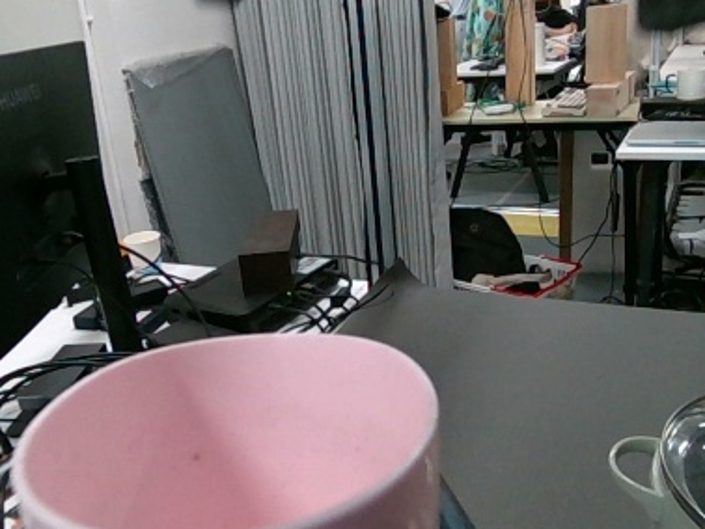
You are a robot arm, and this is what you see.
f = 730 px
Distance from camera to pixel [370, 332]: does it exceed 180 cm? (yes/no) no
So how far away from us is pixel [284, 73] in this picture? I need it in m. 2.481
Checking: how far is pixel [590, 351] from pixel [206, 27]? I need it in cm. 190.3
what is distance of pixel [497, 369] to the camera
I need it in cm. 95.2
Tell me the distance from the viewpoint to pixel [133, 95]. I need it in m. 2.112
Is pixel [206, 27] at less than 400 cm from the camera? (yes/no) yes
